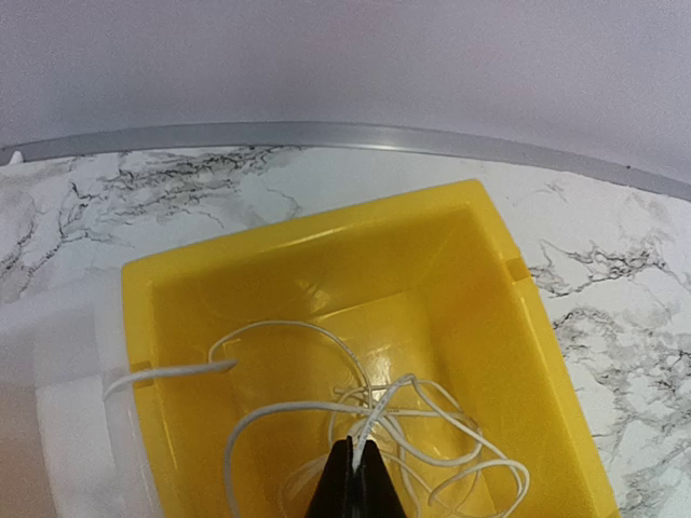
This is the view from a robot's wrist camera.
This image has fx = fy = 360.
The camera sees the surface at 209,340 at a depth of 13.5 cm.
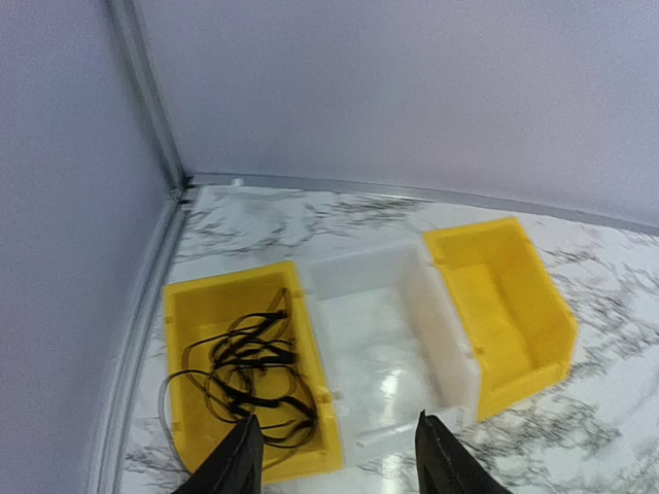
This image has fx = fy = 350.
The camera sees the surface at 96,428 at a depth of 28.4 cm.
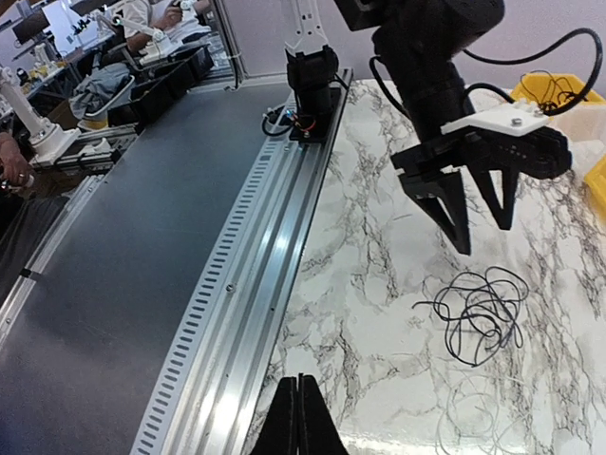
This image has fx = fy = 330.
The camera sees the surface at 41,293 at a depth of 45.3 cm.
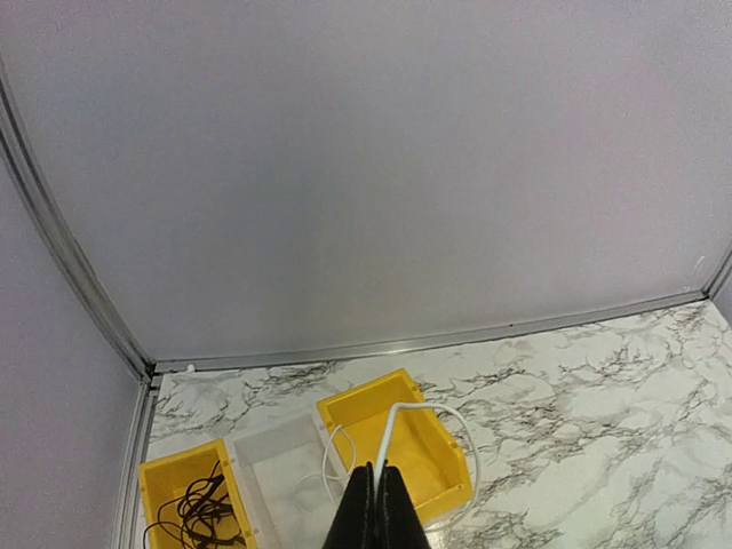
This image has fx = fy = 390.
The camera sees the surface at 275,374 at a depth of 56.7 cm.
